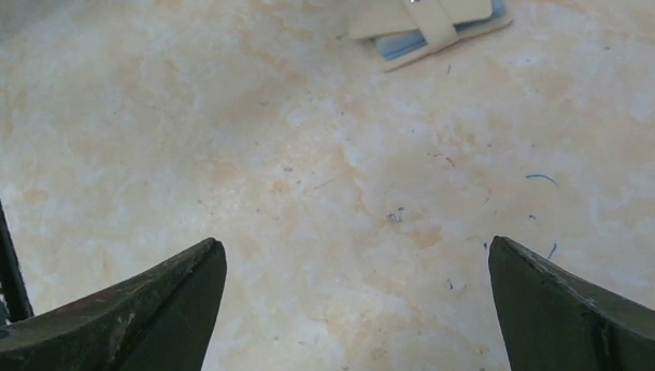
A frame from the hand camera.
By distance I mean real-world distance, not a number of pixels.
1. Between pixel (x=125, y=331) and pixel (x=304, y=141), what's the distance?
Around 26.8 cm
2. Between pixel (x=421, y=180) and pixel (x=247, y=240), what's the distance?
Around 13.0 cm
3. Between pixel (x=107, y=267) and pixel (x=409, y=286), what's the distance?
Around 22.7 cm
